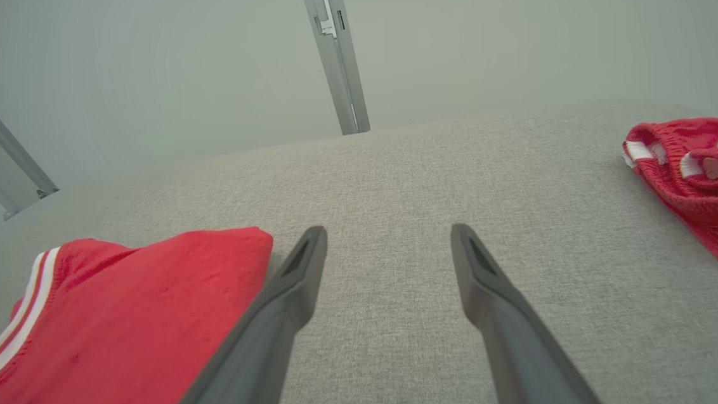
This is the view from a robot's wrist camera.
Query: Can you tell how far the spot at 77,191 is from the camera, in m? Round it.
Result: About 0.53m.
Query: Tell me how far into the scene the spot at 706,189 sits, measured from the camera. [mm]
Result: About 192mm.
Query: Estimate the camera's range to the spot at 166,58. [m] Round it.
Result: About 0.74m.
